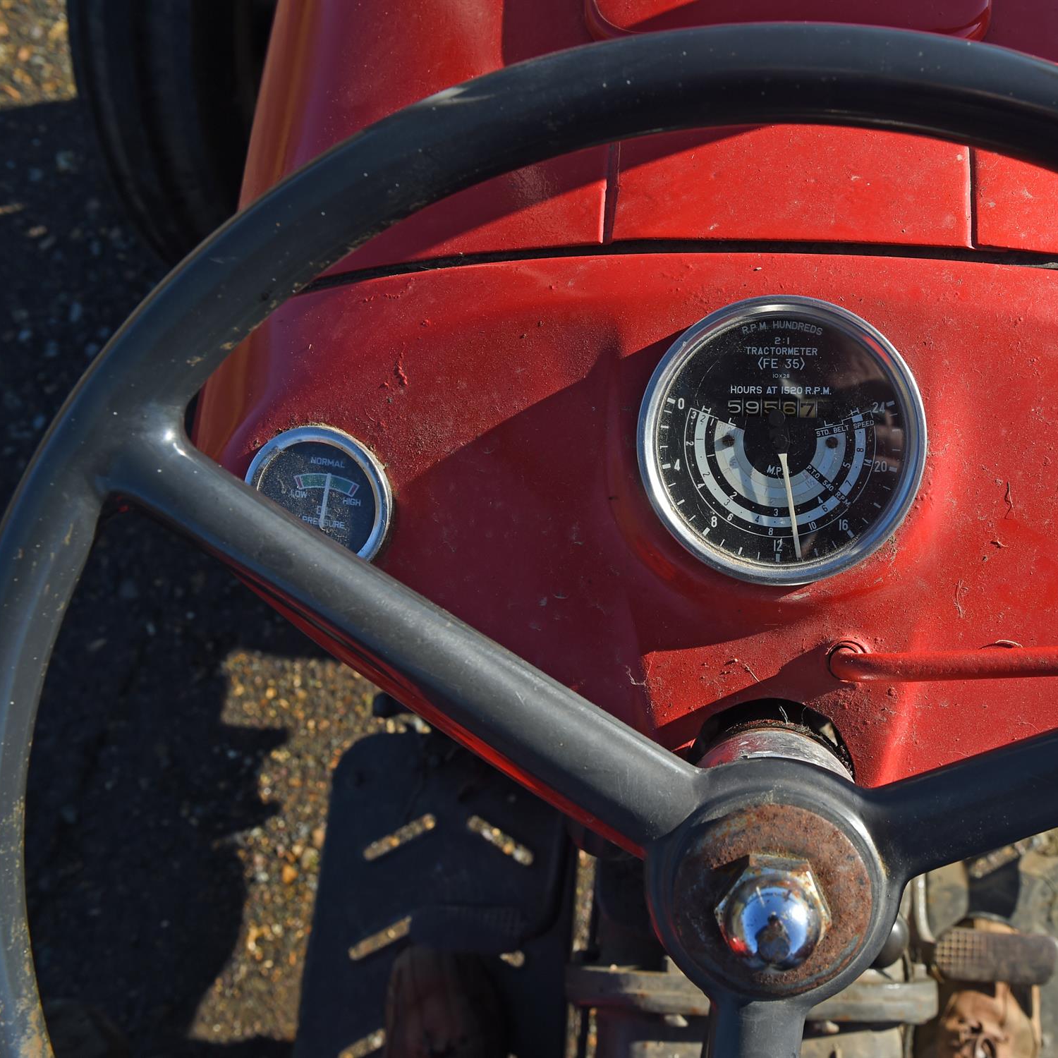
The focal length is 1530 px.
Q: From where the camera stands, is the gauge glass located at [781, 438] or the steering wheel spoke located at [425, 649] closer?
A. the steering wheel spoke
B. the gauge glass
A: A. the steering wheel spoke
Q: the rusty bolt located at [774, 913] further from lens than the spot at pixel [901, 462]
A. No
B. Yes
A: A. No
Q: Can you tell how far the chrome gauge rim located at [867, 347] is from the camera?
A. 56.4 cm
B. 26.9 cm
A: A. 56.4 cm
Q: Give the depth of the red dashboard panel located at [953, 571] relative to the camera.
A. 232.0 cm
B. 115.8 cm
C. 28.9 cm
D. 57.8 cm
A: D. 57.8 cm
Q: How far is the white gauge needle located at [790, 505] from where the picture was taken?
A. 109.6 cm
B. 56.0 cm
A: B. 56.0 cm
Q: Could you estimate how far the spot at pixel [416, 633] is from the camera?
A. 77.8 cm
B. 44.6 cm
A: B. 44.6 cm
